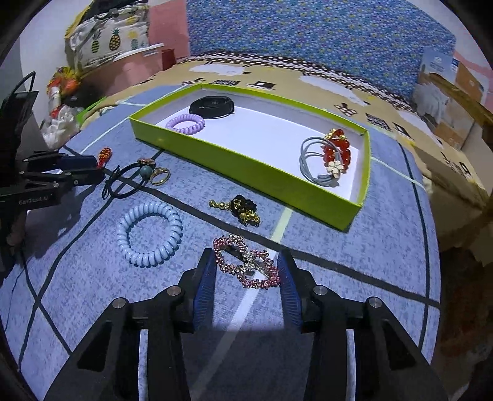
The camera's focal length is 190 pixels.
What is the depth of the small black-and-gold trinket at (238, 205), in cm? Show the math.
Real size ~ 1.6 cm
Endpoints: (233, 215), (243, 196)
Apparent size = sqrt((243 - 233)**2 + (215 - 196)**2) = 21 px
Distance = focal length * real size / apparent size = 190 * 1.6 / 21 = 14.5 cm
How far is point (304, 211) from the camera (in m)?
0.147
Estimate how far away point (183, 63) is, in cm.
88.0
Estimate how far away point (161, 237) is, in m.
0.131
